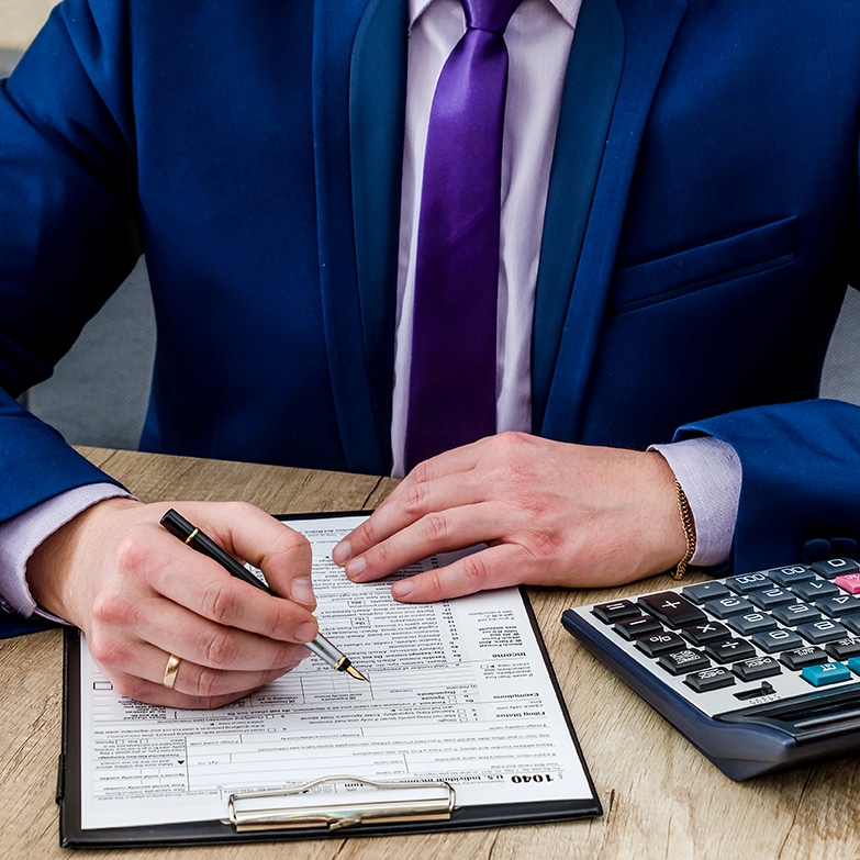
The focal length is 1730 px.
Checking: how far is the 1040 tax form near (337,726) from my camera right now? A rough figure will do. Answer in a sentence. The estimated depth of the 1040 tax form near (337,726) from the camera is 77 cm.
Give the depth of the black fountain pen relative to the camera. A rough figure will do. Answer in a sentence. Relative to the camera, the black fountain pen sits at a depth of 79 cm.
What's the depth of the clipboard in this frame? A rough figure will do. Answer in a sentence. The range from the camera to the clipboard is 72 cm.
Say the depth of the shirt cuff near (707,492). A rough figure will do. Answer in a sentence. The shirt cuff near (707,492) has a depth from the camera of 94 cm.
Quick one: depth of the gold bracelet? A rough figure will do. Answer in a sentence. The z-distance from the camera to the gold bracelet is 92 cm.
